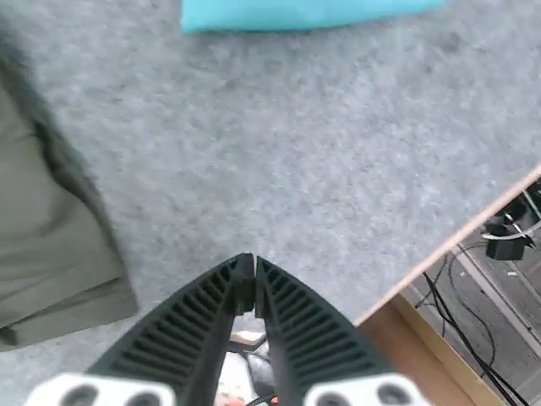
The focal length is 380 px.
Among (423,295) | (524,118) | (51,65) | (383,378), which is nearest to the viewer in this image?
(383,378)

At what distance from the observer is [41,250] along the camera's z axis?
237 millimetres

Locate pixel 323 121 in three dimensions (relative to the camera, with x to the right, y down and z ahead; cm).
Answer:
(2.8, -5.1, 23.6)

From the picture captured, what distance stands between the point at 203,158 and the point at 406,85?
0.435 feet

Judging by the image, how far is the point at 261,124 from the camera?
0.23m

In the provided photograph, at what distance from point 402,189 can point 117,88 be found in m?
0.19

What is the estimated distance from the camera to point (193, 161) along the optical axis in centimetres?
23.4

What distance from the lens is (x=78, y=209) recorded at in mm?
234

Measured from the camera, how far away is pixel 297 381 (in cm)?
8.1

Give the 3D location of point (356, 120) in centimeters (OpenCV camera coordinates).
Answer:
(4.8, -5.2, 23.7)

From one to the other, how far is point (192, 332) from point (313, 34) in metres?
0.19

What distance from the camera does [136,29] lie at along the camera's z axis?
0.22 metres

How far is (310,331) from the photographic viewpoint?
96mm

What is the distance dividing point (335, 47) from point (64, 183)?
0.18 meters

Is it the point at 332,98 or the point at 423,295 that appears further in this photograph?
the point at 423,295

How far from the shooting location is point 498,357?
1141mm

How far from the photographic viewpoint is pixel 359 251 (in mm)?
255

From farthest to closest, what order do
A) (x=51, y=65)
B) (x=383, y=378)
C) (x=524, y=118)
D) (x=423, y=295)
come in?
1. (x=423, y=295)
2. (x=524, y=118)
3. (x=51, y=65)
4. (x=383, y=378)

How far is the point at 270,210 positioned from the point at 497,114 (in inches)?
6.18

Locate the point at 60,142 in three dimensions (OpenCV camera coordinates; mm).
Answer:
(-129, -36, 226)

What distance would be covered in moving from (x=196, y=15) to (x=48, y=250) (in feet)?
0.55

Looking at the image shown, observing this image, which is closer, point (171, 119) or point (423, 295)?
point (171, 119)
